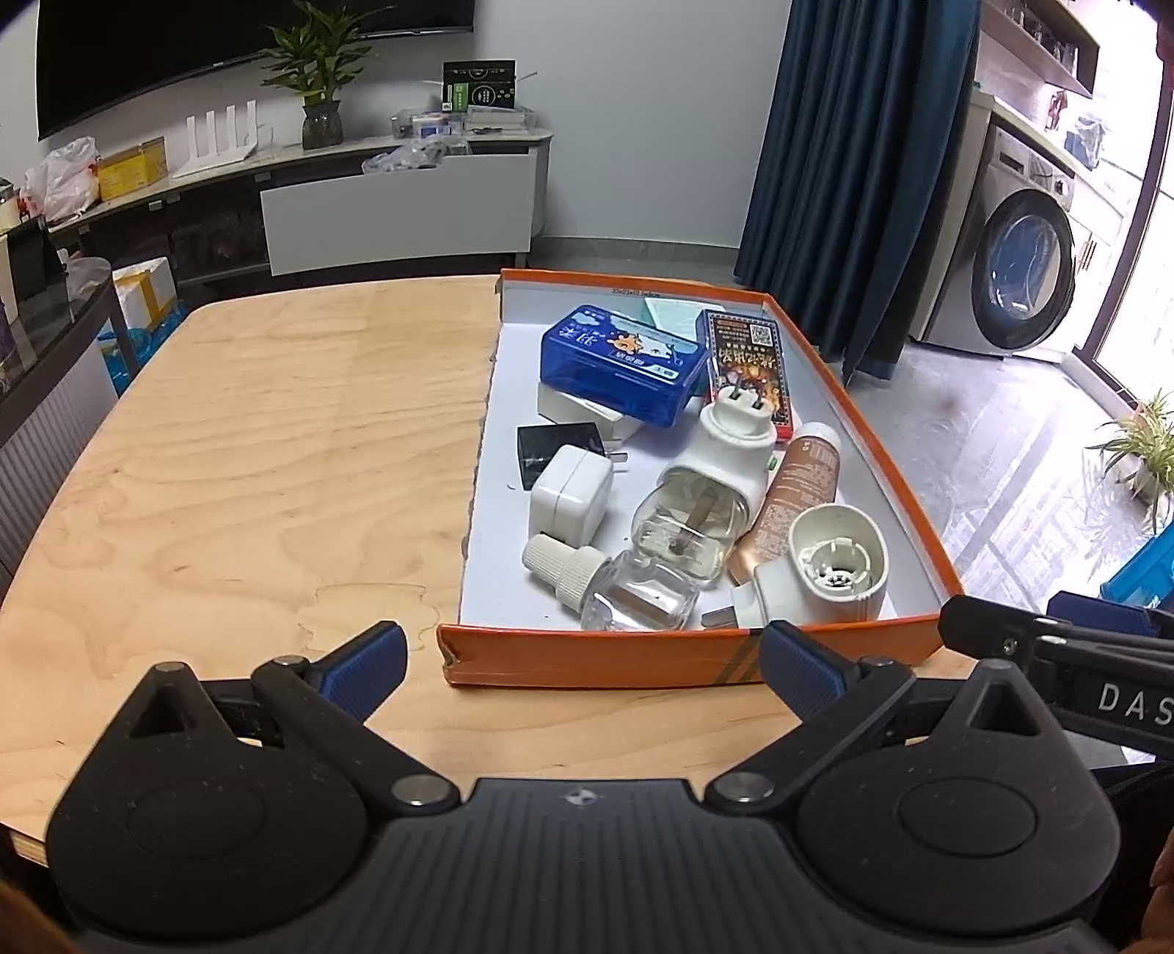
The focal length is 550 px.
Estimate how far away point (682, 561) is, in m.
0.206
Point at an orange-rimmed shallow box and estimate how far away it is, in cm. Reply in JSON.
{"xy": [495, 610], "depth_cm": 20.0}
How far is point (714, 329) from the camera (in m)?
0.286
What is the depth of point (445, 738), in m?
0.163
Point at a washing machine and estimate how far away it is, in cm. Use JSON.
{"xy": [1009, 286], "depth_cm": 95.3}
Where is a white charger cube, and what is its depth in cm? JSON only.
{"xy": [569, 498], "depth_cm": 19.5}
